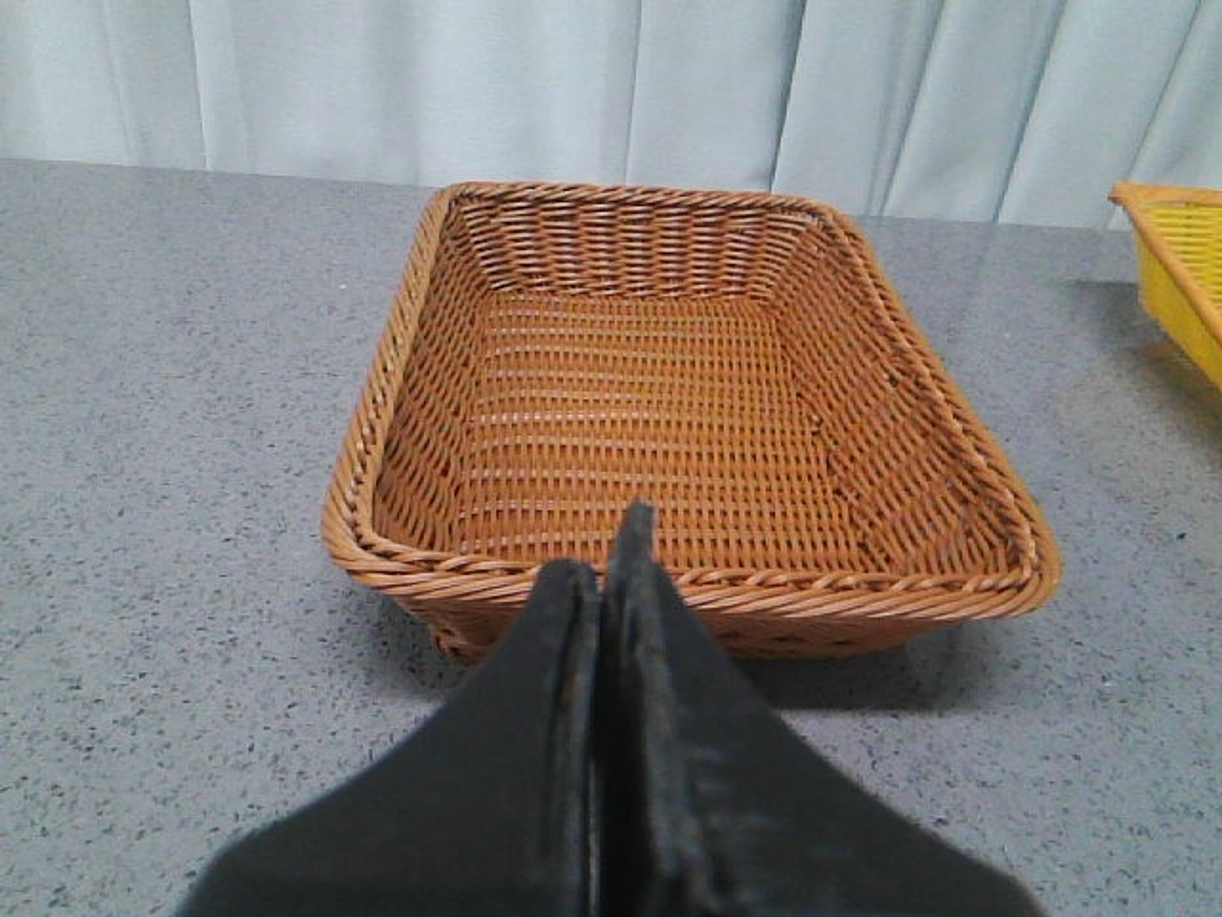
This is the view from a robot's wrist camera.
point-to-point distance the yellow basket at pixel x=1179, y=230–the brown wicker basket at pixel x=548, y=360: 0.421 m
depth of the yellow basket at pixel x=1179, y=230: 0.606 m
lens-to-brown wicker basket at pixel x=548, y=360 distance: 0.498 m
